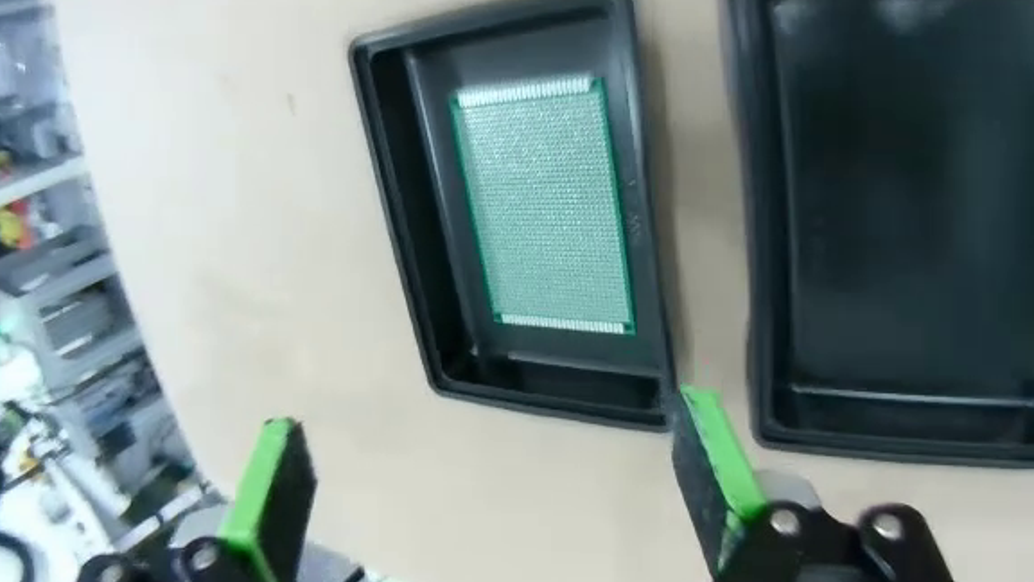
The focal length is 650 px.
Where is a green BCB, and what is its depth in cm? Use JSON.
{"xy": [544, 209], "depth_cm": 30.0}
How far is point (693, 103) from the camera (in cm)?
24.8
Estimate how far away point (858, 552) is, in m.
0.087
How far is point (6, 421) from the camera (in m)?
0.438
